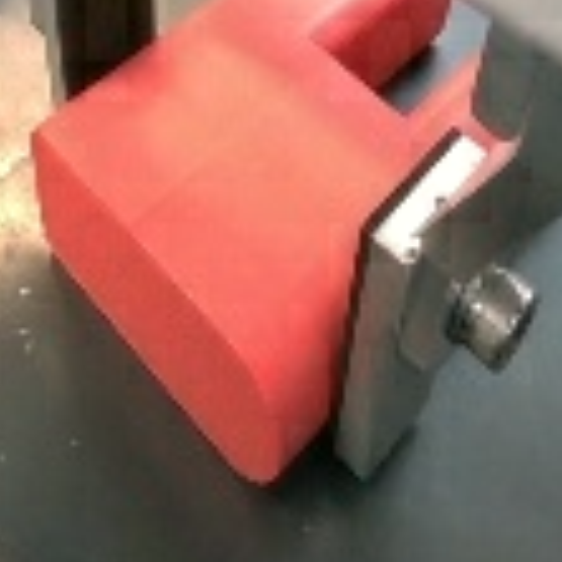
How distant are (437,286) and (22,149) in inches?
3.87

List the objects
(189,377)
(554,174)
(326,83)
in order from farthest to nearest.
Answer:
(326,83) → (189,377) → (554,174)

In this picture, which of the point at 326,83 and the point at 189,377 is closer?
the point at 189,377

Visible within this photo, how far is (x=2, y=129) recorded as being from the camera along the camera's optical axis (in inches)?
6.74

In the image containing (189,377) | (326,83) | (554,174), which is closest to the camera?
(554,174)

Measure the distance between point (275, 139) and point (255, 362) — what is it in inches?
1.44

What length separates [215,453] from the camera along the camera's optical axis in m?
0.136

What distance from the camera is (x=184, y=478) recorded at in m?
0.133

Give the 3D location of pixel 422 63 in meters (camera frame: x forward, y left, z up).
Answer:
(0.194, -0.032, 0.037)

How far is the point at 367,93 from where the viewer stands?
154 millimetres

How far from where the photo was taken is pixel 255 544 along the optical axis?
128 mm

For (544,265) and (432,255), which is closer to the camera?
(432,255)

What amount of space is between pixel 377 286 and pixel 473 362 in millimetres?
47

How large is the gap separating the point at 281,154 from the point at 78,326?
0.145ft

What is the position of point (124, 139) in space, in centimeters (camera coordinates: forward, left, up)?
(14.1, 2.8, 1.9)

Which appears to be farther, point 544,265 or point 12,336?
point 544,265

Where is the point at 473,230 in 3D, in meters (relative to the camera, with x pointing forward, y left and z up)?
(0.113, -0.026, 0.005)

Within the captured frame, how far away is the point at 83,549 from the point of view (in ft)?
0.405

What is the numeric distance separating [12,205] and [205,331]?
2.34 inches

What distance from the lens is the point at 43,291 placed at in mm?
150

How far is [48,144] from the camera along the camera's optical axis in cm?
13.9

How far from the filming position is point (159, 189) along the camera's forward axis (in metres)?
0.135
